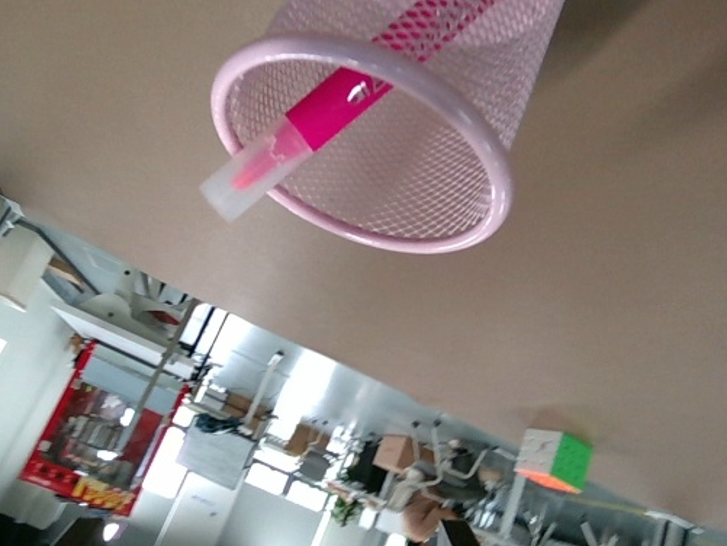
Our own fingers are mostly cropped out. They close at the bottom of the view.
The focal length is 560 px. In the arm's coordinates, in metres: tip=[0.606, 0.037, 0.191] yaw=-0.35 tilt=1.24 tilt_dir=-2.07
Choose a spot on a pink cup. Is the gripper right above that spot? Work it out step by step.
Pink cup: pixel (501, 182)
Going straight down, the gripper lands at: (421, 173)
Error right in the picture ≈ 0.018 m
Error up in the picture ≈ 0.065 m
Picture right, in the arm's axes = (cos(yaw), sin(yaw)) = (cos(-0.35), sin(-0.35)) = (0.939, -0.343)
Picture up, in the arm's axes = (-sin(yaw), cos(yaw)) = (0.343, 0.939)
Move = error right * picture right + error up * picture up = 0.018 * (0.939, -0.343) + 0.065 * (0.343, 0.939) = (0.039, 0.055) m
Goal = tip + move = (0.606, 0.037) + (0.039, 0.055) = (0.645, 0.092) m
Distance to move = sqrt(0.039^2 + 0.055^2) = 0.067 m
Lined up (within 0.02 m)? 0.067 >= 0.02, so no
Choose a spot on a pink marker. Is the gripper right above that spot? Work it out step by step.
Pink marker: pixel (335, 103)
Going straight down, the gripper lands at: (421, 173)
Error right in the picture ≈ -0.027 m
Error up in the picture ≈ 0.048 m
Picture right, in the arm's axes = (cos(yaw), sin(yaw)) = (cos(-0.35), sin(-0.35)) = (0.939, -0.343)
Picture up, in the arm's axes = (-sin(yaw), cos(yaw)) = (0.343, 0.939)
Move = error right * picture right + error up * picture up = -0.027 * (0.939, -0.343) + 0.048 * (0.343, 0.939) = (-0.009, 0.054) m
Goal = tip + move = (0.606, 0.037) + (-0.009, 0.054) = (0.597, 0.091) m
Distance to move = sqrt((-0.009)^2 + 0.054^2) = 0.055 m
Lined up (within 0.02 m)? 0.055 >= 0.02, so no
